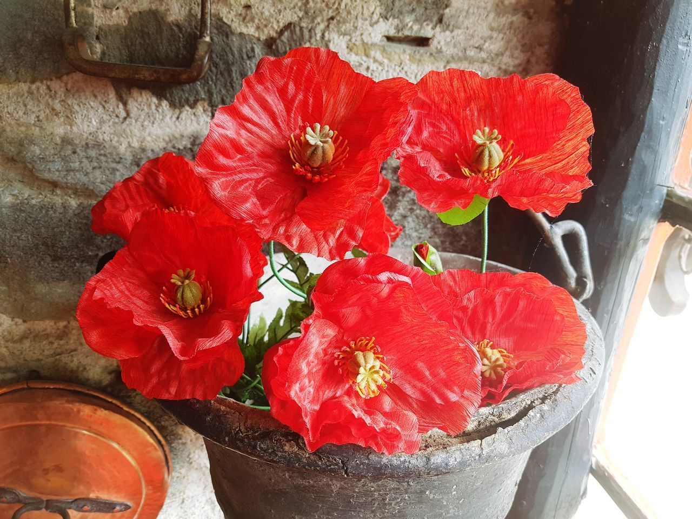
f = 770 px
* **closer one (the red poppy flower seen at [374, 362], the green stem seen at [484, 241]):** The red poppy flower
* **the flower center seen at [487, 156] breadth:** 3.3 centimeters
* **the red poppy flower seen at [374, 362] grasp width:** 11.2 centimeters
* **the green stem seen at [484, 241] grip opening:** 0.3 centimeters
